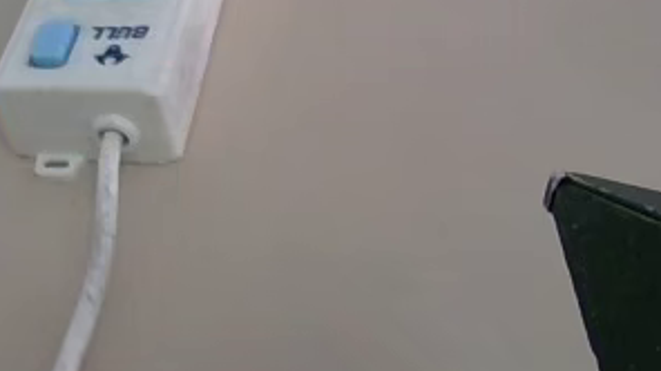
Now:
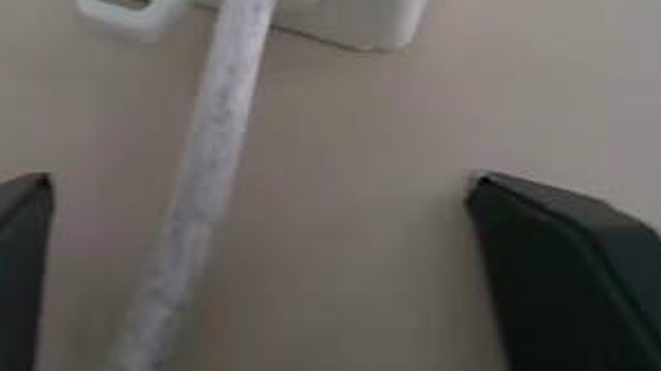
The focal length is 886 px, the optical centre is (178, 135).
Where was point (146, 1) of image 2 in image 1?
[66, 163]
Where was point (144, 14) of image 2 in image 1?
[66, 169]
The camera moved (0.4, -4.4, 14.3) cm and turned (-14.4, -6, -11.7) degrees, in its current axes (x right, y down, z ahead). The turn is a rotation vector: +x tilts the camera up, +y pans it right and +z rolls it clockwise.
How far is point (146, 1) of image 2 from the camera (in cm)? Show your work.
Same point in image 1: (66, 163)
Lens distortion: small
Corrected for the turn = (66, 163) rotated by (14.4, 6, 11.7) degrees = (177, -75)
Shift in y = -75 − 1 = -76 px
Pixels from centre = -75 − 135 = -210 px
Depth = (focal length × move down − pixels from centre × move ahead) ÷ shift = (886 × (-4.4) − (-210) × 14.3) ÷ (-76) = (-3898.4 − (-3003)) ÷ (-76) = -895.4 ÷ (-76) = 11.8 cm
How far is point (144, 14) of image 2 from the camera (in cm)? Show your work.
Same point in image 1: (66, 169)
Lens distortion: small
Corrected for the turn = (66, 169) rotated by (14.4, 6, 11.7) degrees = (176, -69)
Shift in y = -69 − 14 = -83 px
Pixels from centre = -69 − 135 = -204 px
Depth = (focal length × move down − pixels from centre × move ahead) ÷ shift = (886 × (-4.4) − (-204) × 14.3) ÷ (-83) = (-3898.4 − (-2917.2)) ÷ (-83) = -981.2 ÷ (-83) = 11.8 cm
